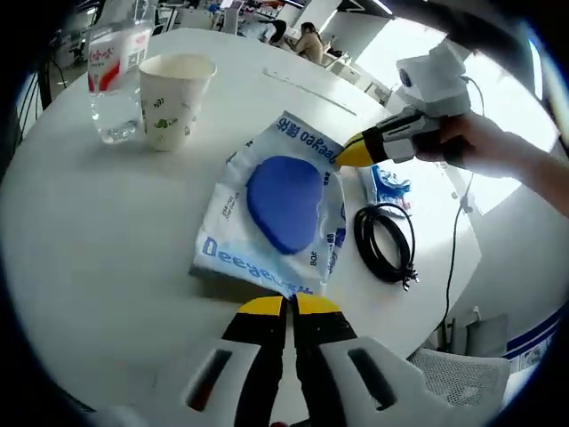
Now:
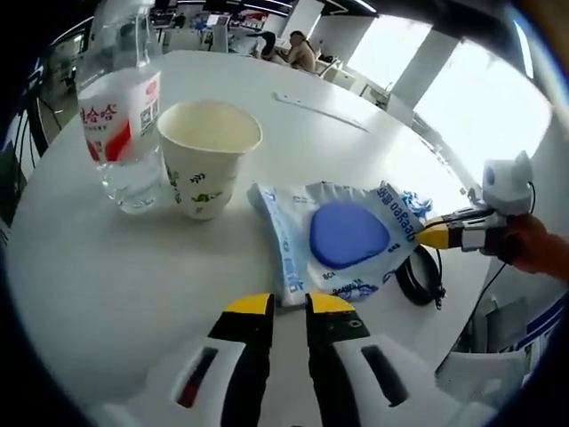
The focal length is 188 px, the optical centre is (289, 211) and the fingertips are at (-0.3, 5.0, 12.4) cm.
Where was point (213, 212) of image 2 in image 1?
[172, 142]
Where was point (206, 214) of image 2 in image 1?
[166, 144]
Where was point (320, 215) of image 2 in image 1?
[266, 164]
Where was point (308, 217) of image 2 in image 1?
[255, 163]
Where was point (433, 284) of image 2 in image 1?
[402, 262]
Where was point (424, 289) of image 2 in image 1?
[392, 266]
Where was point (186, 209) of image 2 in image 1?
[151, 139]
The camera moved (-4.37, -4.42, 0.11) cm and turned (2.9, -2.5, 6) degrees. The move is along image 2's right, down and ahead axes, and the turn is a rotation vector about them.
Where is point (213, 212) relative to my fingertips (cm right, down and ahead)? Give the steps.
Match in image 1: (172, 142)
Lens distortion: too large to triangulate
Depth by eye ~ 14.3 cm
Right of the camera ~ -6.1 cm
Down from the camera ~ 0.0 cm
From the fingertips = (right, down, depth) - fingertips = (-6.1, 0.0, 14.3) - (-0.3, 5.0, 12.4) = (-5.8, -5.0, 1.9) cm
Between the fingers? no
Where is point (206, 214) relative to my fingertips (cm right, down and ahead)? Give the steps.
Match in image 1: (166, 144)
Lens distortion: too large to triangulate
Depth by eye ~ 14.2 cm
Right of the camera ~ -6.8 cm
Down from the camera ~ 0.2 cm
From the fingertips = (right, down, depth) - fingertips = (-6.8, 0.2, 14.2) - (-0.3, 5.0, 12.4) = (-6.5, -4.8, 1.8) cm
Between the fingers? no
